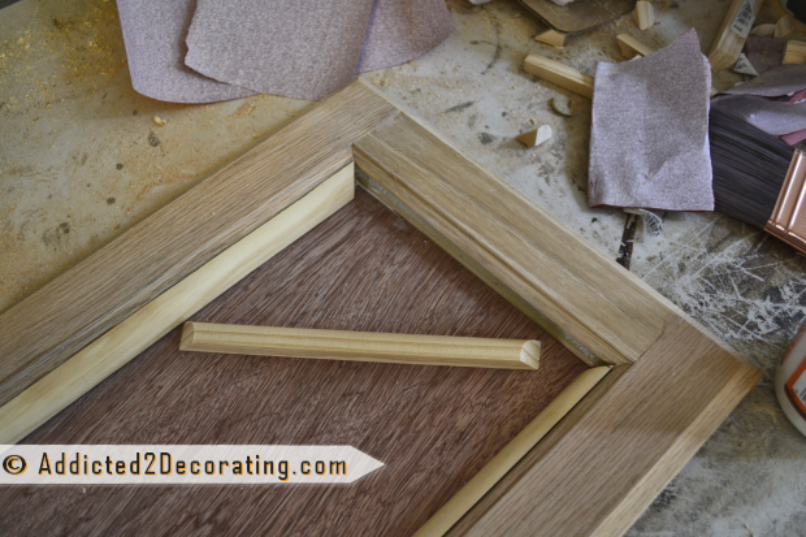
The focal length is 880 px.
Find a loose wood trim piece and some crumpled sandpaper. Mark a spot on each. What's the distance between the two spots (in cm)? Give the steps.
Loose wood trim piece: pixel (362, 346), depth ≈ 44.1 cm
Crumpled sandpaper: pixel (653, 131), depth ≈ 52.0 cm
Offset across the image ≈ 20.7 cm
Depth offset = 52.0 - 44.1 = 7.9 cm
Total distance = √(offset across the image² + depth offset²) = √(20.7² + 7.9²) = 22.2 cm
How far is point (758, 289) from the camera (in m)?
0.492
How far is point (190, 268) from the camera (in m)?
0.443
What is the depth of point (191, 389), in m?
0.440
